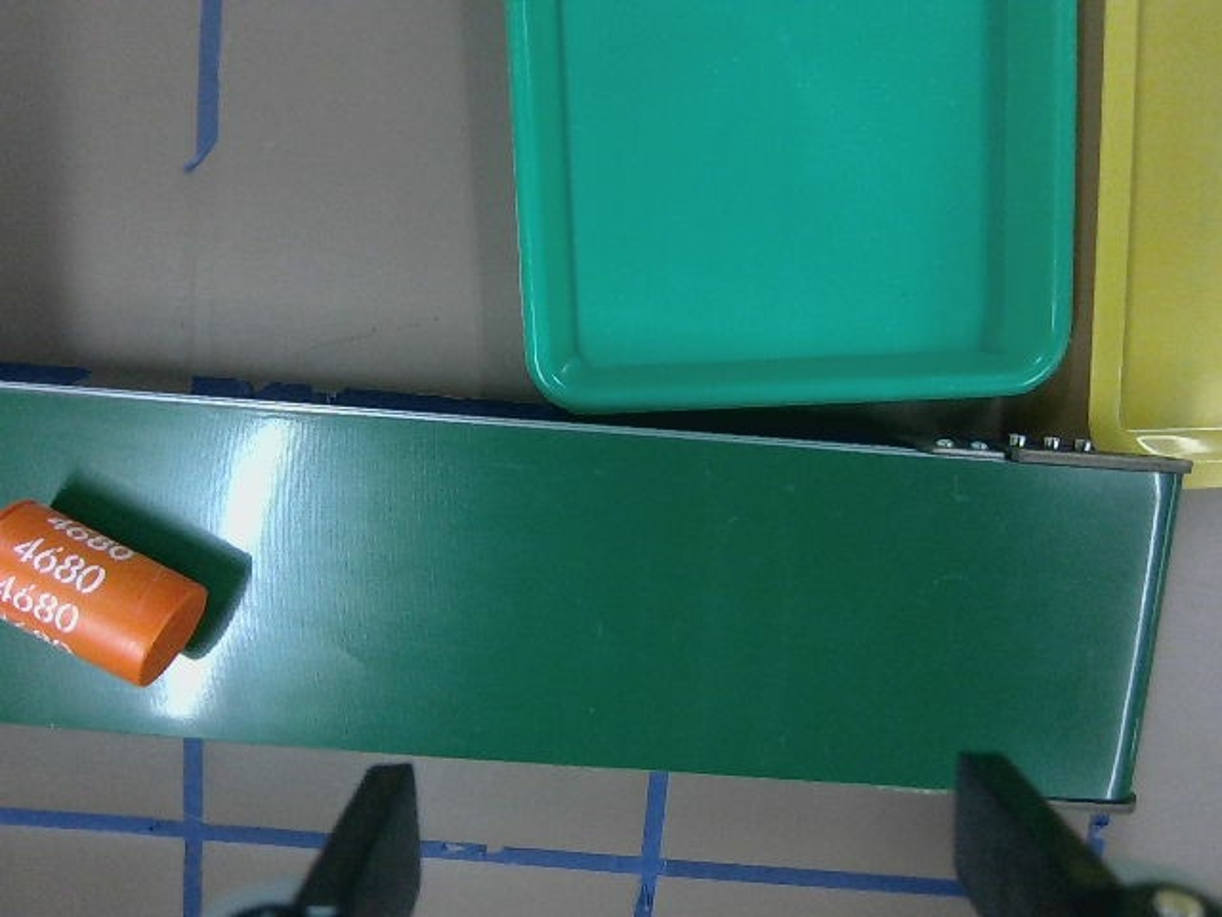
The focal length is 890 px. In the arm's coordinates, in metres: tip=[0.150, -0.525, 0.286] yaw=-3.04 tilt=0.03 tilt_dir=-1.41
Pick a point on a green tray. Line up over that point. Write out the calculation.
Green tray: at (791, 201)
Going straight down, the gripper lands at: (645, 552)
Error right in the picture ≈ 0.073 m
Error up in the picture ≈ 0.156 m
Picture right, in the arm's axes = (cos(yaw), sin(yaw)) = (cos(-3.04), sin(-3.04)) = (-0.995, -0.101)
Picture up, in the arm's axes = (-sin(yaw), cos(yaw)) = (0.101, -0.995)
Move = error right × picture right + error up × picture up = 0.073 × (-0.995, -0.101) + 0.156 × (0.101, -0.995) = (-0.057, -0.163) m
Target = tip + move = (0.150, -0.525) + (-0.057, -0.163) = (0.093, -0.688) m
Length of the move = √((-0.057)² + (-0.163)²) = 0.173 m
Lined up to begin with (within 0.02 m)? 0.173 ≥ 0.02, so no
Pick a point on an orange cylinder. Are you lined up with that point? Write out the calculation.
Orange cylinder: at (90, 597)
Going straight down, the gripper lands at: (645, 552)
Error right in the picture ≈ -0.224 m
Error up in the picture ≈ -0.010 m
Picture right, in the arm's axes = (cos(yaw), sin(yaw)) = (cos(-3.04), sin(-3.04)) = (-0.995, -0.101)
Picture up, in the arm's axes = (-sin(yaw), cos(yaw)) = (0.101, -0.995)
Move = error right × picture right + error up × picture up = -0.224 × (-0.995, -0.101) + (-0.010) × (0.101, -0.995) = (0.222, 0.033) m
Target = tip + move = (0.150, -0.525) + (0.222, 0.033) = (0.372, -0.492) m
Length of the move = √(0.222² + 0.033²) = 0.224 m
Lined up (within 0.02 m)? 0.224 ≥ 0.02, so no
